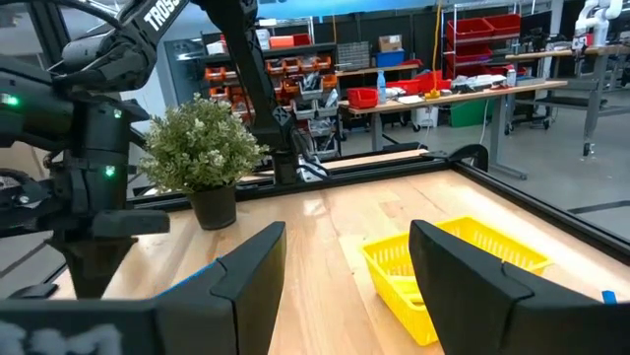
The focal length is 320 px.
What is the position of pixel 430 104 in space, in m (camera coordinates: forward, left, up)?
(2.350, -0.847, 0.554)

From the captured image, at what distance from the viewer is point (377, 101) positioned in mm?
2338

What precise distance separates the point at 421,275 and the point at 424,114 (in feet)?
16.224

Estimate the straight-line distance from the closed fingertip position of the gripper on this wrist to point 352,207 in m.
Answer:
0.475

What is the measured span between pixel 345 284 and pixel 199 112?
33.9 cm

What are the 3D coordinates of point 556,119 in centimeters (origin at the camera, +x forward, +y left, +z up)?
(444.6, -340.2, 83.4)

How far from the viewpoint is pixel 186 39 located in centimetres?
446.6

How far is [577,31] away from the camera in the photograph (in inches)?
115.34

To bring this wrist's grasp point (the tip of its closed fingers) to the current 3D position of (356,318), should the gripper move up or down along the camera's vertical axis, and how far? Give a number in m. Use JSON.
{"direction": "down", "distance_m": 0.126}

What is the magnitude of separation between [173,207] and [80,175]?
375mm

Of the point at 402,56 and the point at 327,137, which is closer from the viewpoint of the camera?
the point at 327,137

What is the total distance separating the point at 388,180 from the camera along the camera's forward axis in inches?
27.11

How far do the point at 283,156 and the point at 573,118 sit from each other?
5.290 meters

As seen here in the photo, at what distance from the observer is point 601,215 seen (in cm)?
202.4

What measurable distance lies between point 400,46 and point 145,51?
4.167 m

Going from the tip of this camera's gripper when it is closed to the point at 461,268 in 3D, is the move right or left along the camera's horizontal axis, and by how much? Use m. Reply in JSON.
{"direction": "right", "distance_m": 0.023}

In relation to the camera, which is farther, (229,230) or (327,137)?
(327,137)

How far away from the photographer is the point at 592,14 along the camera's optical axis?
112.49 inches

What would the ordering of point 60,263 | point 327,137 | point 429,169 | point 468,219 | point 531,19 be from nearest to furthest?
point 468,219, point 60,263, point 429,169, point 327,137, point 531,19

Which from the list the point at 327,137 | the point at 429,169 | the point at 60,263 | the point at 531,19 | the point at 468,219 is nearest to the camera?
the point at 468,219

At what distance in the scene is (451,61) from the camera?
422.6 centimetres

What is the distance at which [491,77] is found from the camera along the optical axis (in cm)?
266.8

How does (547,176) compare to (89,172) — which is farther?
(547,176)

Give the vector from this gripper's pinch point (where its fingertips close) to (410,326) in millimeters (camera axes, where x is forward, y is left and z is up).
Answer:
(177, -75, -116)

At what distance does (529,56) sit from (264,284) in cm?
424.1

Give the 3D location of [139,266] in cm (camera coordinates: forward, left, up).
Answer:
(46.6, 26.3, -13.0)

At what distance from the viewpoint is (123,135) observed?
328mm
